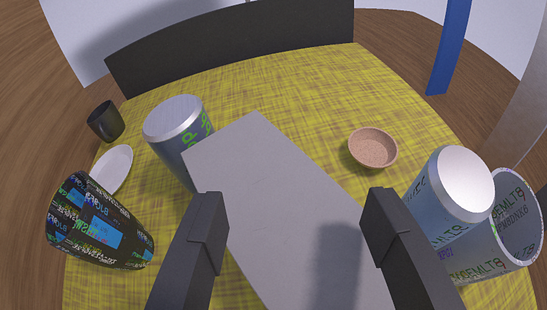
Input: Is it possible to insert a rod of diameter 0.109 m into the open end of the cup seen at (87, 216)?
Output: no
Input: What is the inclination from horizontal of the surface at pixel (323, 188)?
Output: around 0°
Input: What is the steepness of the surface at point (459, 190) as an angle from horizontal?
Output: around 0°
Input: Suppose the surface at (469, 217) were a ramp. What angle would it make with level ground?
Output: around 45°
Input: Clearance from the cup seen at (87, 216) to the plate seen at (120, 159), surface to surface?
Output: around 0.076 m
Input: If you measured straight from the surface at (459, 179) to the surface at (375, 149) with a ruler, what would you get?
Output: around 0.183 m
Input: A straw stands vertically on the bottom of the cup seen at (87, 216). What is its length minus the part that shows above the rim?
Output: around 0.117 m
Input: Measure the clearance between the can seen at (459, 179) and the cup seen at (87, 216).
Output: around 0.241 m
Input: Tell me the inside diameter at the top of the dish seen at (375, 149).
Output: around 0.063 m
